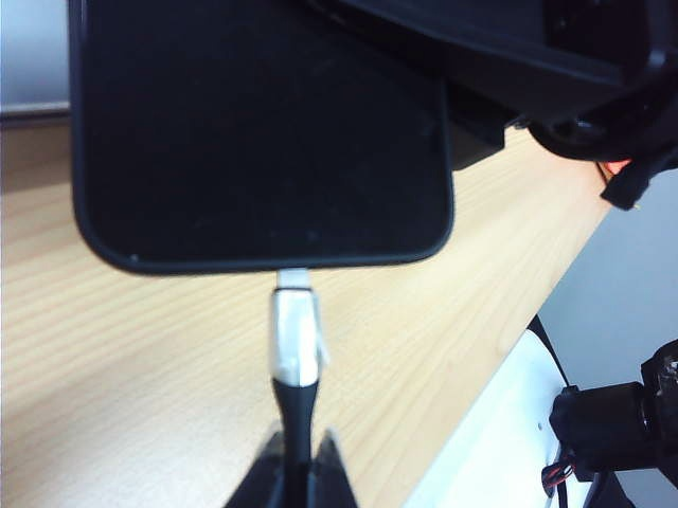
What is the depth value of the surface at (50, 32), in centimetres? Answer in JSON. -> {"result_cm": 15.2}
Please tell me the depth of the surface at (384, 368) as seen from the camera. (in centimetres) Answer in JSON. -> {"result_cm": 24.9}
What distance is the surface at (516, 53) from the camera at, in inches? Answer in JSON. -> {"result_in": 3.7}
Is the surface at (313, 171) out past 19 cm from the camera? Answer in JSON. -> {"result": false}
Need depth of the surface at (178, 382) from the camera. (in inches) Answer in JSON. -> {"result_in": 6.6}
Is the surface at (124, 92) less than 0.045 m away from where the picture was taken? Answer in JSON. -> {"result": false}
